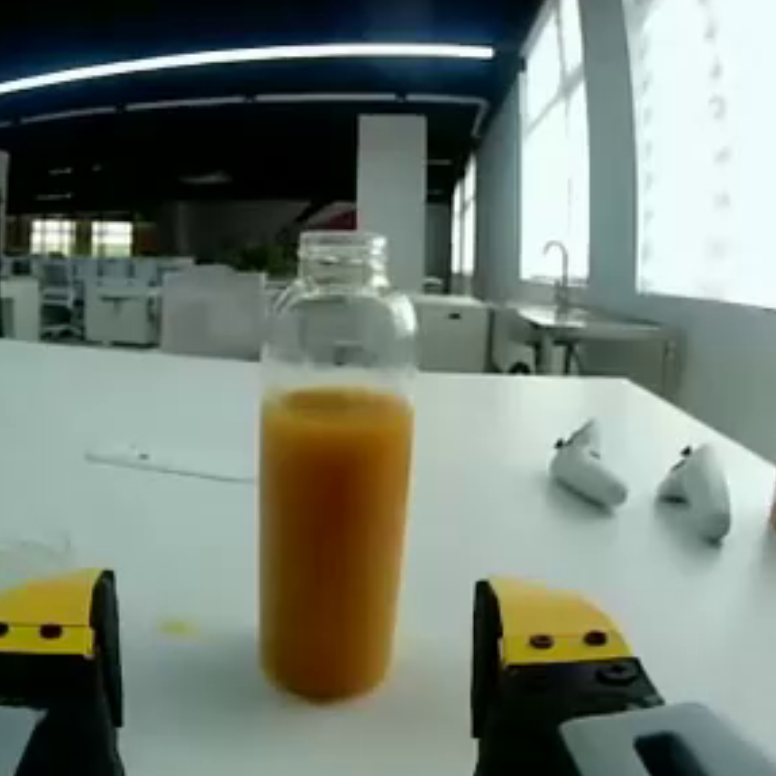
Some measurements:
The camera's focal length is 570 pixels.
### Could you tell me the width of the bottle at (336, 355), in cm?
Something like 6.2 cm.

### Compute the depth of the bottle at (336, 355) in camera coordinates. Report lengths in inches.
It's about 8.8 in away.

